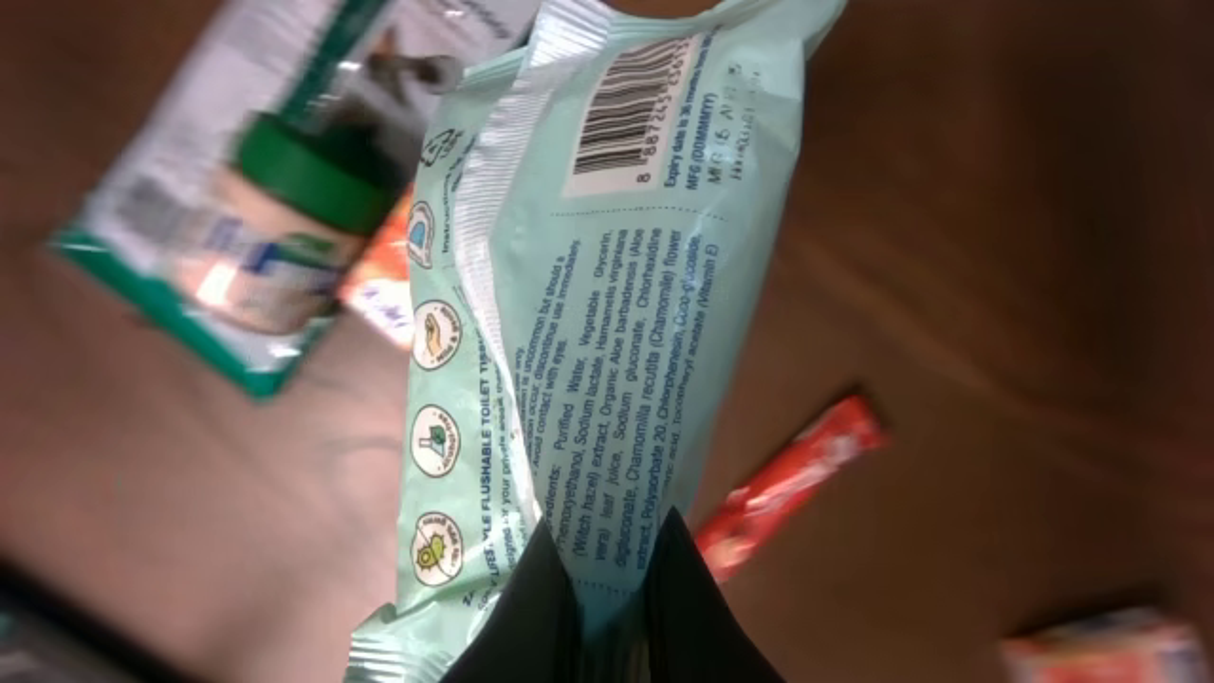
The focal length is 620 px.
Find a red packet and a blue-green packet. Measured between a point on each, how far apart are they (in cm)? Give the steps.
Red packet: at (845, 433), depth ≈ 32.4 cm
Blue-green packet: at (613, 143), depth ≈ 9.4 cm
Offset across the image ≈ 15.0 cm
Depth offset = 32.4 - 9.4 = 23.0 cm
Total distance = √(offset across the image² + depth offset²) = √(15.0² + 23.0²) = 27.5 cm
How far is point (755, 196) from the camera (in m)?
0.084
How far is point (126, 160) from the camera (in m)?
0.329
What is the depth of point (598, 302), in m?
0.083
